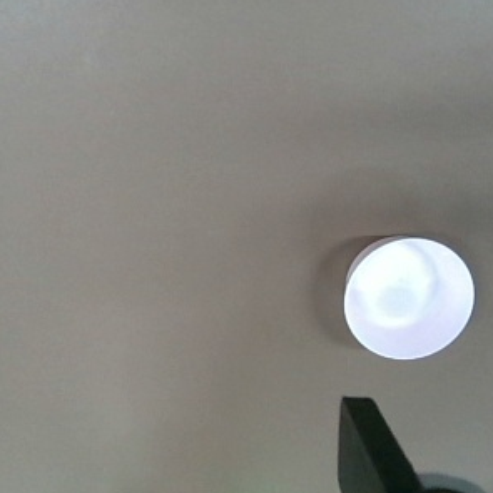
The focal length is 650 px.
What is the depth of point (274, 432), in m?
0.67
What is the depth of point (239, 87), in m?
0.59
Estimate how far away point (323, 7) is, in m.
0.57
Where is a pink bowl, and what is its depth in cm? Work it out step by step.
Location: (408, 298)
Endpoints: (343, 299), (475, 299)
Apparent size = 475 − 343 = 132 px
Real size ≈ 12.2 cm
Distance from the camera = focal length × real size ÷ apparent size = 650 × 12.2 ÷ 132 = 60.1 cm
